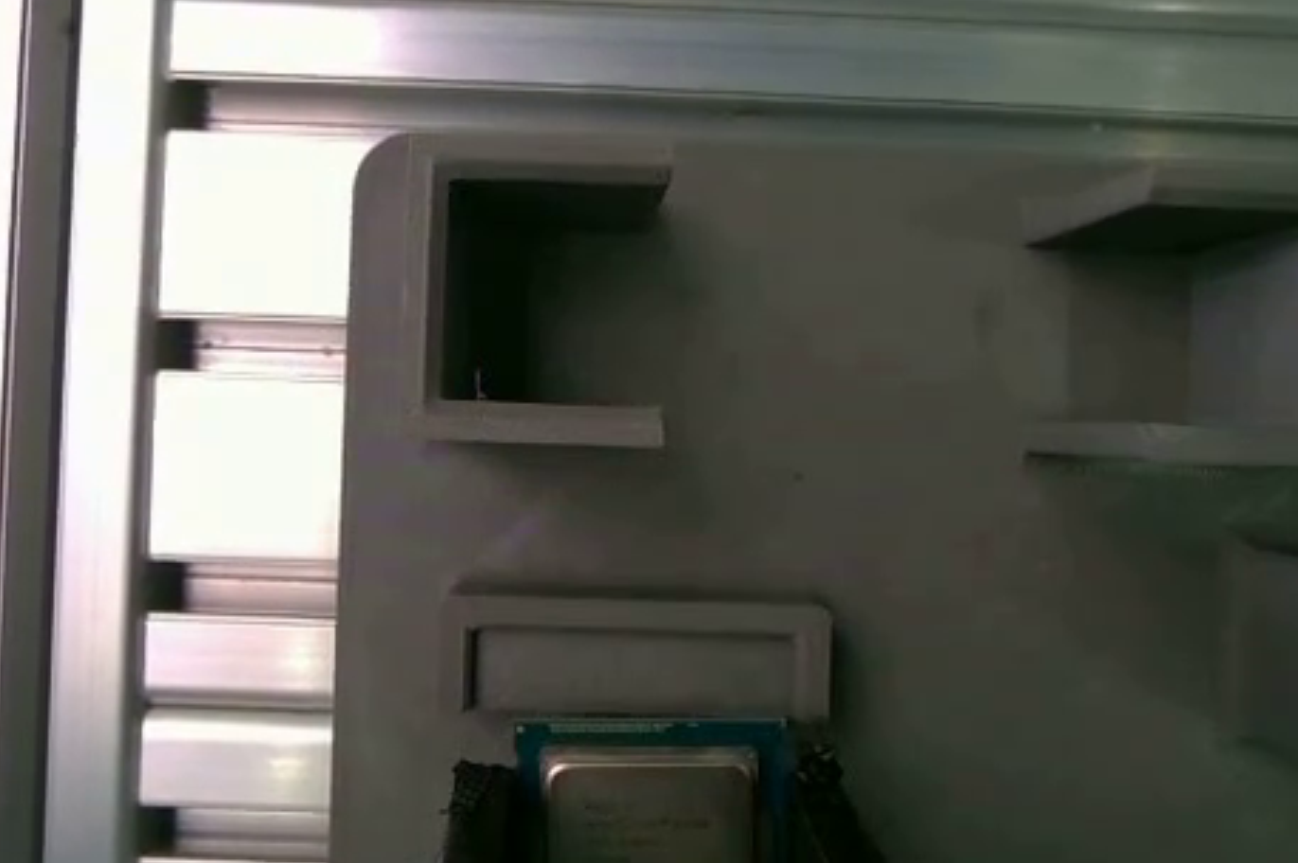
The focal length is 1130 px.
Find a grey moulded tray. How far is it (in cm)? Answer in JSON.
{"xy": [1231, 330], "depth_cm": 16.8}
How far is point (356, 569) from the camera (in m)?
0.178
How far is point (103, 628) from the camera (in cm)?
18.4
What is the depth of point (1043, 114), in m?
0.189
